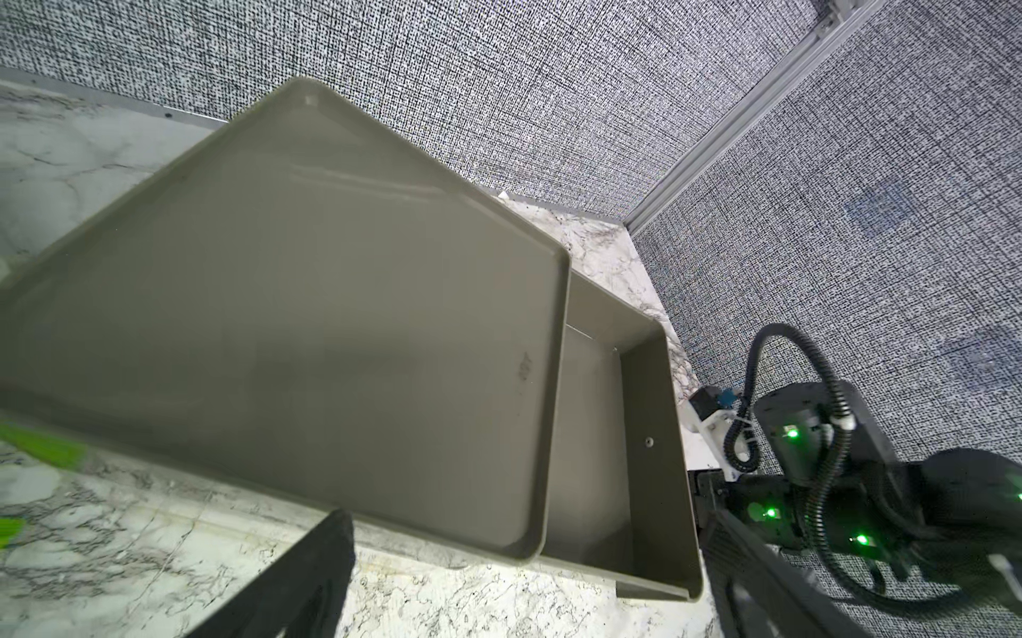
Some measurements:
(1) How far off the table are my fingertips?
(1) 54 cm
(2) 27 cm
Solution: (2) 27 cm
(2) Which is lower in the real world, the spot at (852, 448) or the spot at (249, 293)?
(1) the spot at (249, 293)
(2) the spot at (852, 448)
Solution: (1) the spot at (249, 293)
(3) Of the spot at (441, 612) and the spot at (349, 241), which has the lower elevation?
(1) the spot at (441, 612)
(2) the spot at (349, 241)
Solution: (1) the spot at (441, 612)
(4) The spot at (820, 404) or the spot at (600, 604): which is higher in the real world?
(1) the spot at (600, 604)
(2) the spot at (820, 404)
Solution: (2) the spot at (820, 404)
